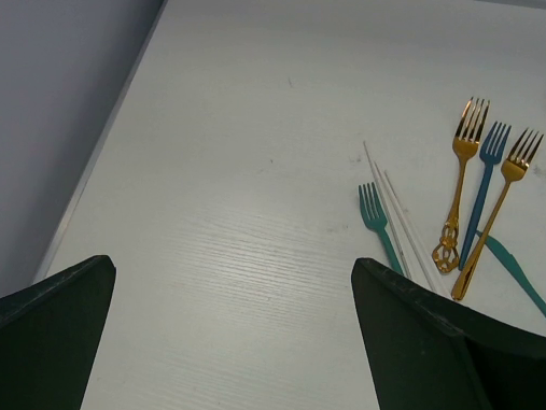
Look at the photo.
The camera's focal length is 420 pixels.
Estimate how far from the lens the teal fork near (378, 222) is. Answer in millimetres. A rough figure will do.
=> Roughly 434 mm.
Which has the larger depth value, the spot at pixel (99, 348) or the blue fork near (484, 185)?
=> The blue fork near (484, 185) is the more distant one.
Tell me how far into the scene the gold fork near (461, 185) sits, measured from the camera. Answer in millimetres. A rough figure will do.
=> I'd estimate 451 mm.
